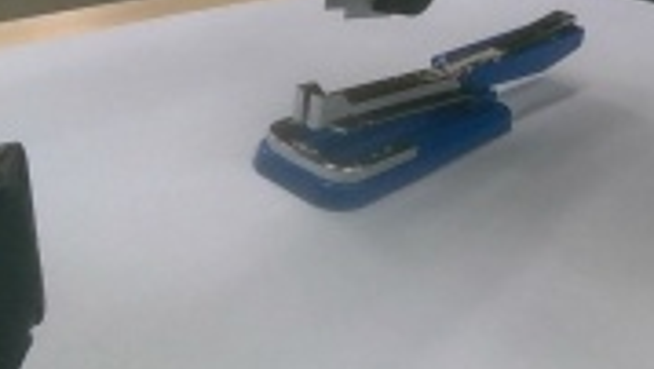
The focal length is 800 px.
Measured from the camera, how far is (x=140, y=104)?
385 millimetres

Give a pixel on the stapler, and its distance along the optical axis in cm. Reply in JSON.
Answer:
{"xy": [418, 118], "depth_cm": 35.5}

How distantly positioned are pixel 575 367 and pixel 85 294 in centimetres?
15.5

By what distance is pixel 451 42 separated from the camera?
518 millimetres

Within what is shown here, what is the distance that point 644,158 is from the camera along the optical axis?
38.5 cm

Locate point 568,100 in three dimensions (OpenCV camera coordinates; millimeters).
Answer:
(136, -48, 443)

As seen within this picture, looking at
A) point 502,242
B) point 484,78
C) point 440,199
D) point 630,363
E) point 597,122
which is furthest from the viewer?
point 597,122

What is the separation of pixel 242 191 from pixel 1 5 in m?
1.483

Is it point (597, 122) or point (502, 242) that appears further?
point (597, 122)

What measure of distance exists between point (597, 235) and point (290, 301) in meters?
0.132

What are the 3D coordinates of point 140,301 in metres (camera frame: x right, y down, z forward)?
(-0.059, 0.037, 0.257)

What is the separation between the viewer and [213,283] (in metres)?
0.268

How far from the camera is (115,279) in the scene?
0.873 ft

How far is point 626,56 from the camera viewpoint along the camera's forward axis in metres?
0.526

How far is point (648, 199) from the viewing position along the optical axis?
13.67 inches

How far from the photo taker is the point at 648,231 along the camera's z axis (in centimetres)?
32.4

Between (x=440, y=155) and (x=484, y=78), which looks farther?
(x=484, y=78)

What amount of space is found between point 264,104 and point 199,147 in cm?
6.0
